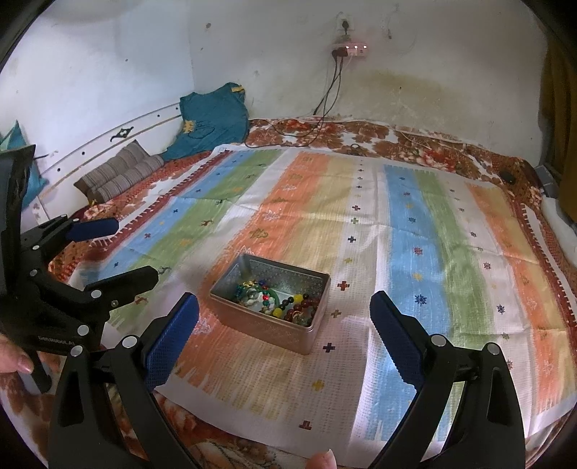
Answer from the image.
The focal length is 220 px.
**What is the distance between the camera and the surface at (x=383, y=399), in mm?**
Roughly 198 mm from the viewpoint.

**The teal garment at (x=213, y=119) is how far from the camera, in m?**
The depth is 0.988 m.

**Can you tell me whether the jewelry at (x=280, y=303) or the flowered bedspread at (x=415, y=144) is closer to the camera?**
The jewelry is nearer the lens.

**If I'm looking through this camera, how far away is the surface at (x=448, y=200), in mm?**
I'd say 535 mm.

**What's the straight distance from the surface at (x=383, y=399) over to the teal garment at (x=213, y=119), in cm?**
Around 123.2 cm.

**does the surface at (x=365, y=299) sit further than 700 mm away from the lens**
no

